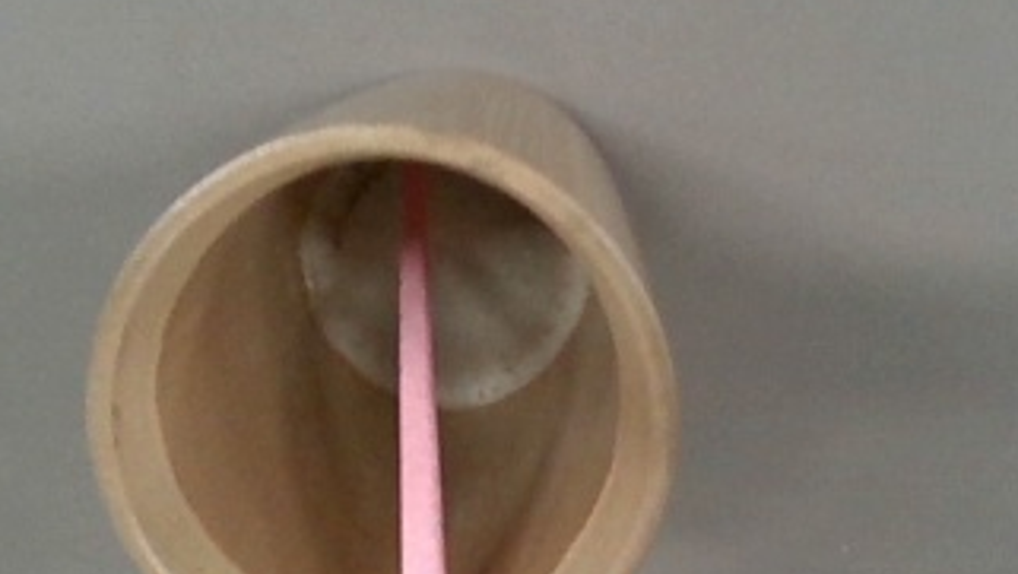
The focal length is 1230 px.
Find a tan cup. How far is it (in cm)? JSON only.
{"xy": [245, 350], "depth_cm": 22.1}
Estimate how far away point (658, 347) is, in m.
0.164
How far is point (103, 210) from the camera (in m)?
0.284
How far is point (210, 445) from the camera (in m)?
0.196
